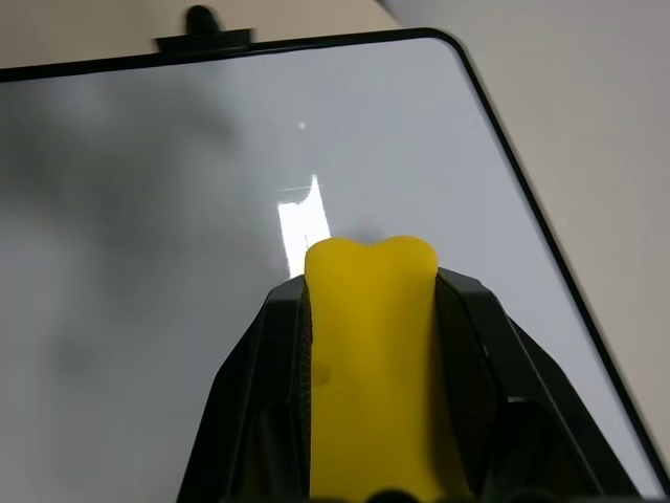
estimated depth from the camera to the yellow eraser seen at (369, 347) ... 3.4 inches
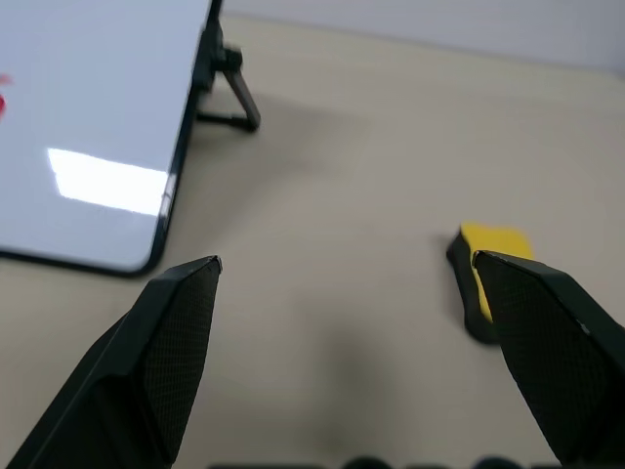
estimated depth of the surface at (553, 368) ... 2.8 inches
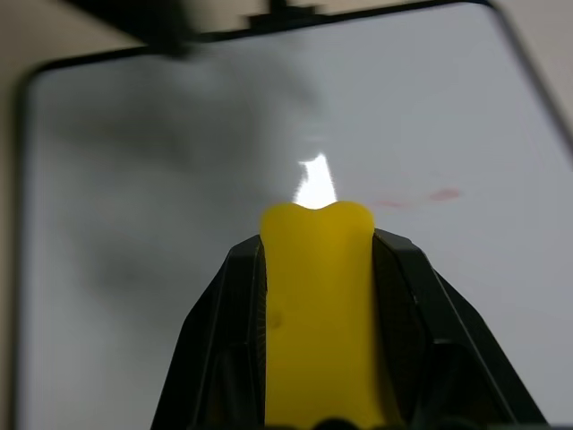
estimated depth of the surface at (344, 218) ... 3.7 inches
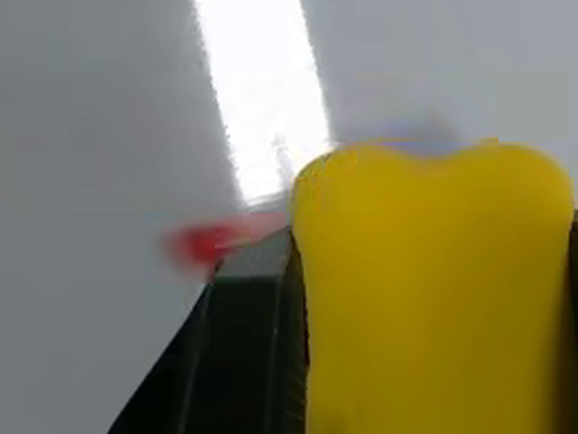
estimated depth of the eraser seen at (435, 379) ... 3.3 inches
